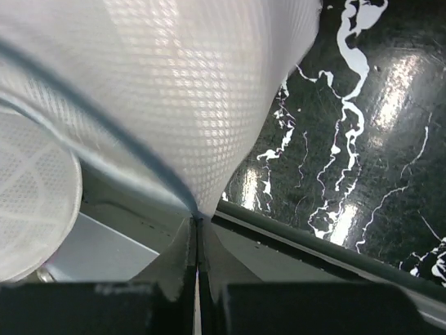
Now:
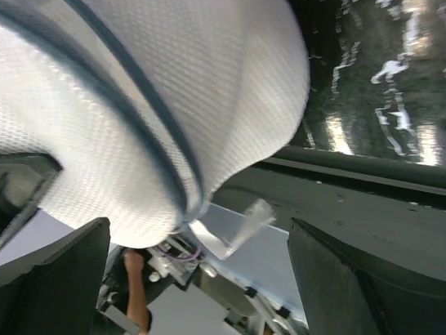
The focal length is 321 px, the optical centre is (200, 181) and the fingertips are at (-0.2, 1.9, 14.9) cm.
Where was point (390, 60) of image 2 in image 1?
[270, 149]
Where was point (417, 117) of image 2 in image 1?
[277, 188]
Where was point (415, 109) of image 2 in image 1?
[276, 183]
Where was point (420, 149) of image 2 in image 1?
[272, 208]
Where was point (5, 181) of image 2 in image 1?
out of view
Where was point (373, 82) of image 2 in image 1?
[257, 158]
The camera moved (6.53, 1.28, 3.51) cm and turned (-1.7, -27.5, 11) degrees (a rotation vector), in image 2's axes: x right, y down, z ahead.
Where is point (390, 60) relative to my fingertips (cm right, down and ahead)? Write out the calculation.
Match in image 1: (270, 149)
Lens distortion: small
Without the rotation = (270, 149) rotated by (1.7, 27.5, -11) degrees = (455, 96)
Disparity in x = 455 - 390 = 65 px
Pixels from centre = 455 - 200 = 255 px
Depth = (focal length * move right - pixels from centre * move ahead) / disparity = (321 * 6.53 - 255 * 3.51) / 65 = (2096.13 - 895.05) / 65 = 1201.08 / 65 = 18.5 cm
Right of the camera ~ 11.1 cm
Down from the camera ~ -7.1 cm
Offset = (right, down, depth) - fingertips = (11.1, -7.1, 18.5) - (-0.2, 1.9, 14.9) = (11.3, -9.0, 3.6) cm
Would closing now pinch that exact spot? no
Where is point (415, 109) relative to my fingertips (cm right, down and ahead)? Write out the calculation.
Match in image 1: (276, 183)
Lens distortion: small
Without the rotation = (276, 183) rotated by (1.7, 27.5, -11) degrees = (474, 136)
Disparity in x = 474 - 415 = 59 px
Pixels from centre = 474 - 200 = 274 px
Depth = (focal length * move right - pixels from centre * move ahead) / disparity = (321 * 6.53 - 274 * 3.51) / 59 = (2096.13 - 961.74) / 59 = 1134.39 / 59 = 19.2 cm
Right of the camera ~ 13.0 cm
Down from the camera ~ -4.4 cm
Offset = (right, down, depth) - fingertips = (13.0, -4.4, 19.2) - (-0.2, 1.9, 14.9) = (13.2, -6.3, 4.3) cm
Would closing now pinch that exact spot? no
